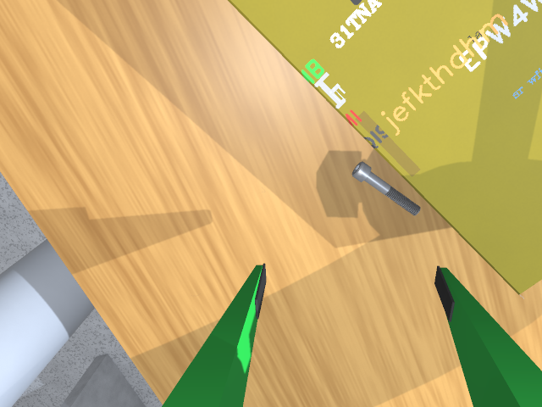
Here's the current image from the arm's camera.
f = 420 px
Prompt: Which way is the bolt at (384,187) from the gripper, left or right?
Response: Right.

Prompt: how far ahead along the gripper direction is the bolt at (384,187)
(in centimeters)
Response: 7.8 cm.

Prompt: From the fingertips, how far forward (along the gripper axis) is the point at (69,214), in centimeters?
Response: 9.0 cm.

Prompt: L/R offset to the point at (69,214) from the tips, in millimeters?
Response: Left 154 mm.

